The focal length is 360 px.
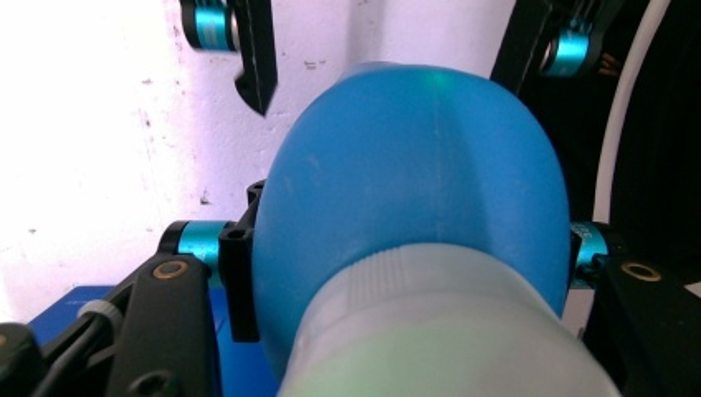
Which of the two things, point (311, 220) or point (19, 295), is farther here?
point (19, 295)

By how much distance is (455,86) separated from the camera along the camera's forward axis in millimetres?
84

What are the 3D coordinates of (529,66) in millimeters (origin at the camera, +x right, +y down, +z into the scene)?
(59, -44, 118)

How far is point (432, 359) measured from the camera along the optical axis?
5.1 centimetres

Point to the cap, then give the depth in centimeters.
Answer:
(438, 331), 5.4 centimeters

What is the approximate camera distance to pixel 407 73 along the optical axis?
0.086 metres

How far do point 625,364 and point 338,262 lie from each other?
6.0cm

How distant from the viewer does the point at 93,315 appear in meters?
0.079

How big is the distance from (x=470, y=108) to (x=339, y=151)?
1.25 inches

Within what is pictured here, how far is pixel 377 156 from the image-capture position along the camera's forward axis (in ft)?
0.258

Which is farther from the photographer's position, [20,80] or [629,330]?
[20,80]

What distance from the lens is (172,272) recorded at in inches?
3.32

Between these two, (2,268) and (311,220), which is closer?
(311,220)

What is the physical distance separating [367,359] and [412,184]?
38 mm

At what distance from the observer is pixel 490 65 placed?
27.7 centimetres

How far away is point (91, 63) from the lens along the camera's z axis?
0.875 ft

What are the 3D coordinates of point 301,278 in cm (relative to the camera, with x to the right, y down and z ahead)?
(-1.1, 1.8, 8.0)

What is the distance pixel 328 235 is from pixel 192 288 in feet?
0.104
